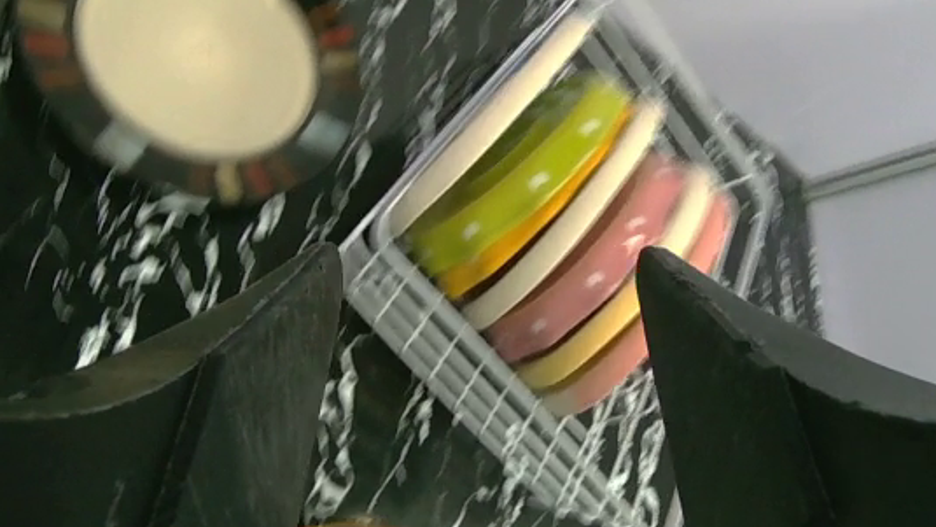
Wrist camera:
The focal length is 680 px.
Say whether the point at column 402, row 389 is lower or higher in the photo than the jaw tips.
lower

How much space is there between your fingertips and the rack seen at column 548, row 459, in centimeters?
45

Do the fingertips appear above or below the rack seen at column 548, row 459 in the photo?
above

